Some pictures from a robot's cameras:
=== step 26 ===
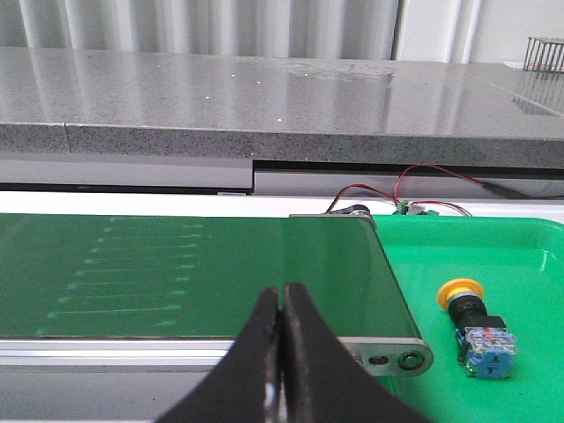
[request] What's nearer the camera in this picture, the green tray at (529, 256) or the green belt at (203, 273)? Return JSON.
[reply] {"result": "green belt"}
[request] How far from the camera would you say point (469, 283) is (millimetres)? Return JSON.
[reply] {"result_mm": 368}
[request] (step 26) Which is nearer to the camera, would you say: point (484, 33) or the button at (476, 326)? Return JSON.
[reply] {"result": "button at (476, 326)"}
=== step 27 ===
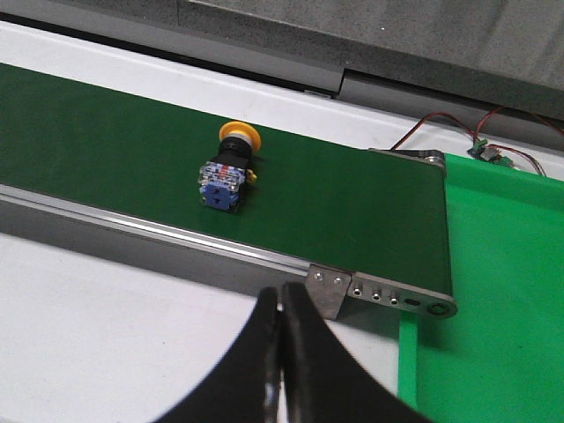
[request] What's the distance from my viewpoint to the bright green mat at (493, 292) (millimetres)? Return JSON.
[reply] {"result_mm": 412}
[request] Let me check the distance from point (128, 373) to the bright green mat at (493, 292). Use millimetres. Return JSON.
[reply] {"result_mm": 329}
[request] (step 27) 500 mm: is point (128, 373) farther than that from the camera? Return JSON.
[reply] {"result": false}
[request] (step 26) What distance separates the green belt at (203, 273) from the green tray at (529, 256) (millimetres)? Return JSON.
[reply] {"result_mm": 354}
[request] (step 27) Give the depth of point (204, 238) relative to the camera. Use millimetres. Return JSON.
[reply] {"result_mm": 338}
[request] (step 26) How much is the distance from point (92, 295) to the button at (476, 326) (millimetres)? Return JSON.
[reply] {"result_mm": 277}
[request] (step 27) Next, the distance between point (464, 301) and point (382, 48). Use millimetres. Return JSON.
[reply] {"result_mm": 307}
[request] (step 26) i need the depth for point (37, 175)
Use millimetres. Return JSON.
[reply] {"result_mm": 561}
